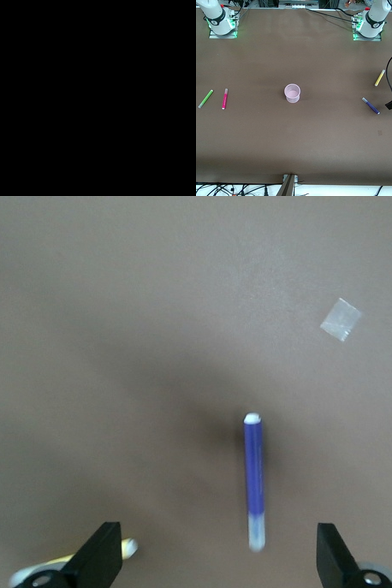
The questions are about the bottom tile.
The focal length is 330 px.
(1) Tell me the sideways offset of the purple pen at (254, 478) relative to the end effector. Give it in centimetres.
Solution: Right: 2.3 cm.
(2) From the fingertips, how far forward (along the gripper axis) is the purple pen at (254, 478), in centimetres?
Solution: Around 14.5 cm.
